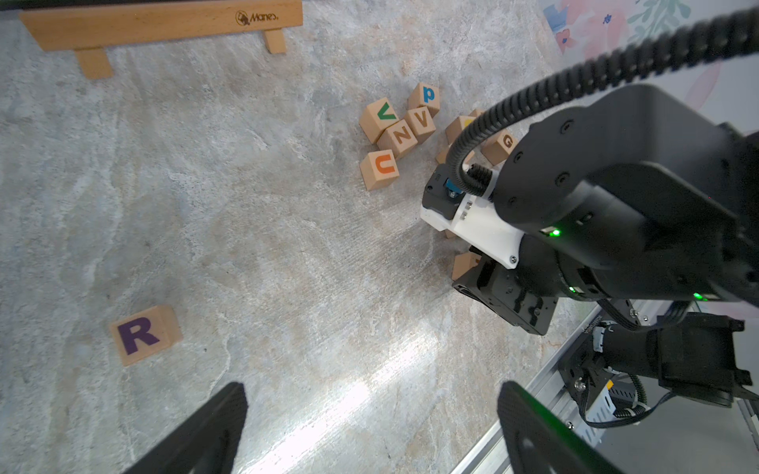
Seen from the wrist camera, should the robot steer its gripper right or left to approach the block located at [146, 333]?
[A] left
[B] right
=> A
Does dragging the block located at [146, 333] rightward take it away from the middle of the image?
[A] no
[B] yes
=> A
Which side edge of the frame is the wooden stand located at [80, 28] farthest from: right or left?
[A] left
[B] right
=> B
